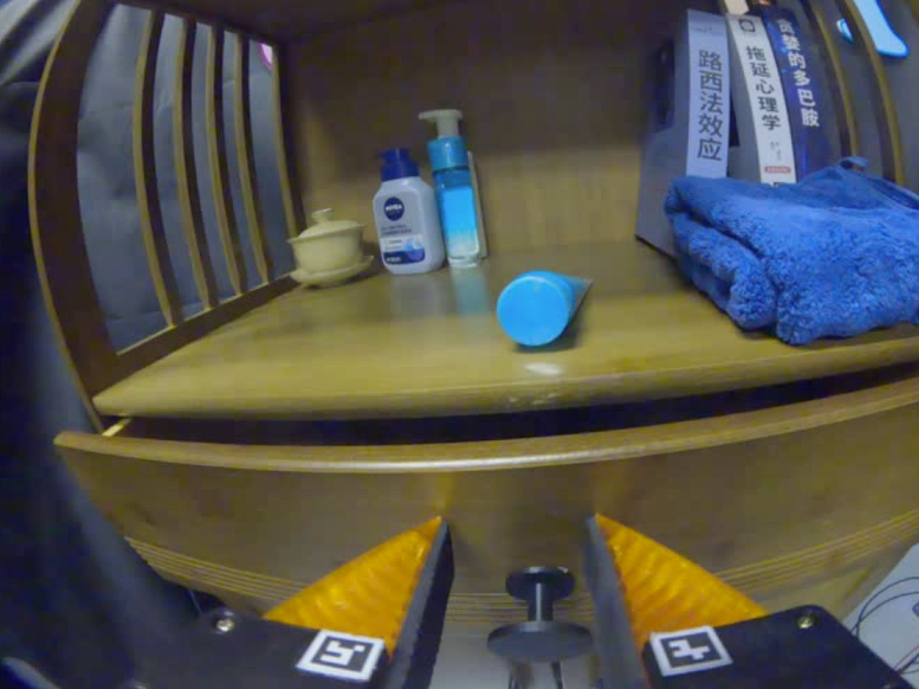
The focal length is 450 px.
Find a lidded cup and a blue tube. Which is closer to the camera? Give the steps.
Lidded cup: pixel (331, 246), depth ≈ 40.1 cm
Blue tube: pixel (539, 306), depth ≈ 18.6 cm
Compare the depths: 18.6 < 40.1
Closer to the camera: blue tube
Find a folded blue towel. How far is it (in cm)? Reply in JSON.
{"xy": [830, 257], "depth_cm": 14.8}
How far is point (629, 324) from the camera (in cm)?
21.4
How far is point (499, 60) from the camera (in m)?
0.40
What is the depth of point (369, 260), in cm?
44.1
